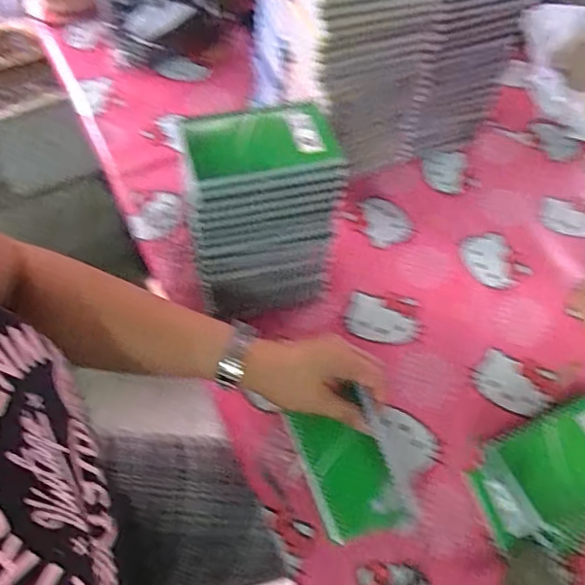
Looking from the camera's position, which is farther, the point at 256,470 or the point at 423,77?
the point at 423,77

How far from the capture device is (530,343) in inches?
25.25

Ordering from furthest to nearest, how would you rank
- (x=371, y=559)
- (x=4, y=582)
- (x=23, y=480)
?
(x=371, y=559)
(x=23, y=480)
(x=4, y=582)

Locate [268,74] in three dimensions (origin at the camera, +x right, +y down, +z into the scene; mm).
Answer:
(-31, -288, 753)

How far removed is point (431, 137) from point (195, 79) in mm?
361

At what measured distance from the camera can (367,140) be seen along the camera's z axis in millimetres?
732

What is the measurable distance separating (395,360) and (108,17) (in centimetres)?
63.5

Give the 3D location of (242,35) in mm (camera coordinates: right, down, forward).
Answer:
(-80, -411, 915)

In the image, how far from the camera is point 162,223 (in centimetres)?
70.5

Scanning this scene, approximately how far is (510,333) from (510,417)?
10.3 cm

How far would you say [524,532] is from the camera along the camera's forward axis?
518mm

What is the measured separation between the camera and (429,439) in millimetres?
575

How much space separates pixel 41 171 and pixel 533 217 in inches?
39.89

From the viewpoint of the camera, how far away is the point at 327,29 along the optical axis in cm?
57.4

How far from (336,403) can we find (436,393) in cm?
17.8

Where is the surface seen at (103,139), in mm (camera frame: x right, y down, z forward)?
(-262, -212, 794)

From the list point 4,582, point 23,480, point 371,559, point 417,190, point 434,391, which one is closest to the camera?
point 4,582

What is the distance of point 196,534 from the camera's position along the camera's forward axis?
536 mm

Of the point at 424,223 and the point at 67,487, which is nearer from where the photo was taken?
the point at 67,487

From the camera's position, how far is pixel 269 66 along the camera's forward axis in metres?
0.74

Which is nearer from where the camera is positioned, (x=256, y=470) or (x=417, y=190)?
(x=256, y=470)

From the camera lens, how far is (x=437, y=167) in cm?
78.8

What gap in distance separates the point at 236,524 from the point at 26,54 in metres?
0.95
